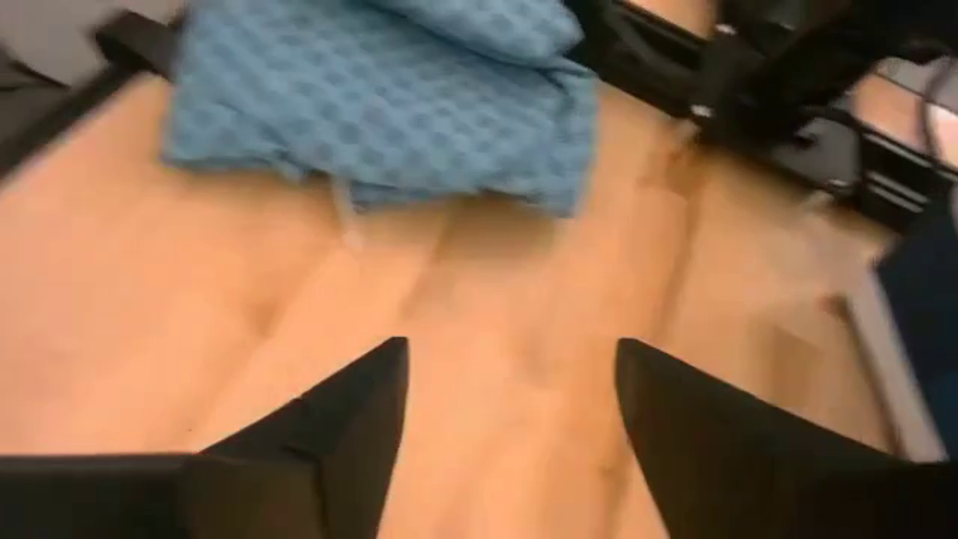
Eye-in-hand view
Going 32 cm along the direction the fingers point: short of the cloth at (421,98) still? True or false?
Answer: False
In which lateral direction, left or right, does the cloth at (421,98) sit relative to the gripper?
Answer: Left
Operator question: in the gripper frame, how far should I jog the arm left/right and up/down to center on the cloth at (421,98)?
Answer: Left: 3.7 cm / up: 5.2 cm
